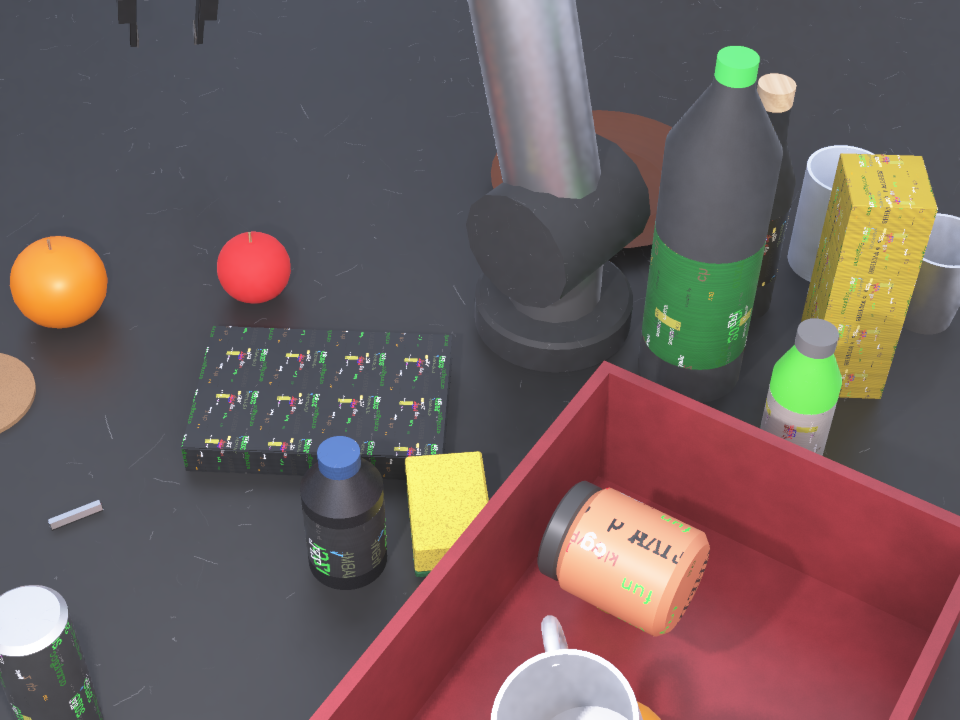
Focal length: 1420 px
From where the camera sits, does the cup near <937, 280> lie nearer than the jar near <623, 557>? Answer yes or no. no
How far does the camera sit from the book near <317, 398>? ~115.9 cm
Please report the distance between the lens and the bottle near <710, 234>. ~107.0 cm
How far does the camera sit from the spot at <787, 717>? ~98.1 cm
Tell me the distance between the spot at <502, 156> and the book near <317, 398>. ~24.7 cm
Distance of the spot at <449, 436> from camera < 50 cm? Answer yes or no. no
